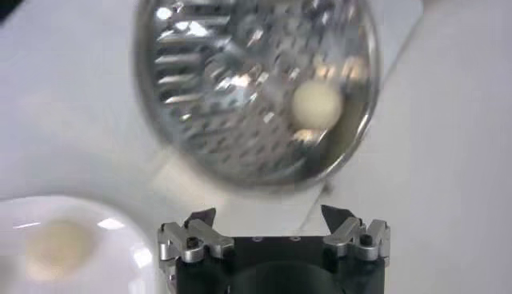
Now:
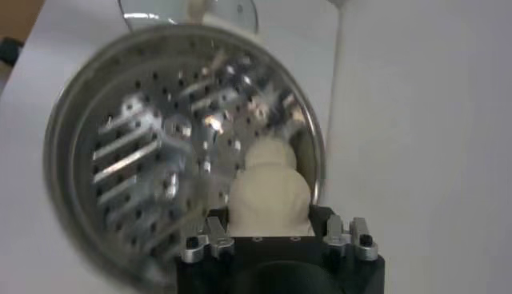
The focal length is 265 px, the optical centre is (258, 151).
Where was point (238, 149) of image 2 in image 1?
[293, 79]
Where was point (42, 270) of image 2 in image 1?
[70, 114]
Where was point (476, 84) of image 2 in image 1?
out of view
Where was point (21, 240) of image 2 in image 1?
[62, 78]
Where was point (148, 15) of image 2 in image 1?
out of view
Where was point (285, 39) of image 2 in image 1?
hidden
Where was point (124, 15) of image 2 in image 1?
out of view
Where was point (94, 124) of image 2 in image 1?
out of view
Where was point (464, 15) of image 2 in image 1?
out of view
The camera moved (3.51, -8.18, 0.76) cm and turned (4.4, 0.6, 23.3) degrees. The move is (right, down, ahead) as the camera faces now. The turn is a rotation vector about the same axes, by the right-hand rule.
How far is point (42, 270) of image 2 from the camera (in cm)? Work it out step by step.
Match in image 1: (70, 114)
Lens distortion: small
With the camera's turn undone = (70, 114) rotated by (-4.4, -0.6, -23.3) degrees = (70, 212)
Shift in y = 212 - 270 = -58 px
Pixels from centre = 212 - 151 = 61 px
Depth = (focal length * move down - pixels from centre * move ahead) / shift = (265 * (-8.18) - 61 * 0.76) / (-58) = (-2167.7 - 46.36) / (-58) = -2214.06 / (-58) = 38.2 cm
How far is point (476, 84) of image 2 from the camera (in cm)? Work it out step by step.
Match in image 1: out of view, so can't triangulate
Depth by eye ≈ 37.6 cm
